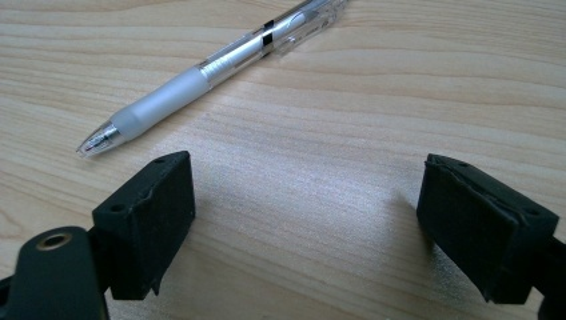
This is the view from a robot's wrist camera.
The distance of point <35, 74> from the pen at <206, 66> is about 81 mm.
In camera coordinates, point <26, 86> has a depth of 127 mm.
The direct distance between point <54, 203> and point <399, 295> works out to 121 mm.
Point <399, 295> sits 90 mm from the camera.
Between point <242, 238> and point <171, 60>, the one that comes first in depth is point <242, 238>.
